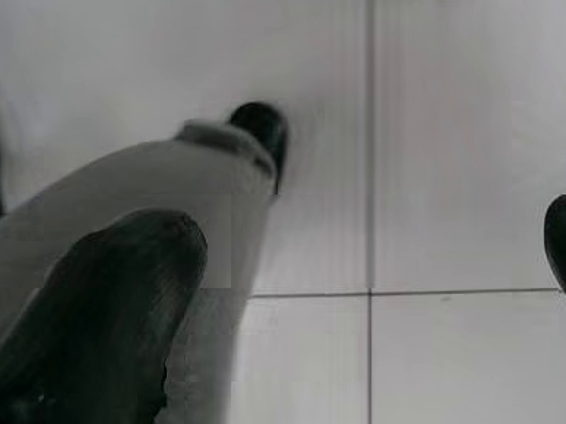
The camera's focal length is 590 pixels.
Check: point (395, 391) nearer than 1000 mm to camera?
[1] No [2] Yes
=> [2]
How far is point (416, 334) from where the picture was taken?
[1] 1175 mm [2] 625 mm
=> [2]
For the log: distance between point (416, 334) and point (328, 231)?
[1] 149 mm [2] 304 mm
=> [1]
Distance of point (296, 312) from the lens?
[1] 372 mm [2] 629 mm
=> [2]
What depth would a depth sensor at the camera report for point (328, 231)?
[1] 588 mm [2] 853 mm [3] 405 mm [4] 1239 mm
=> [1]
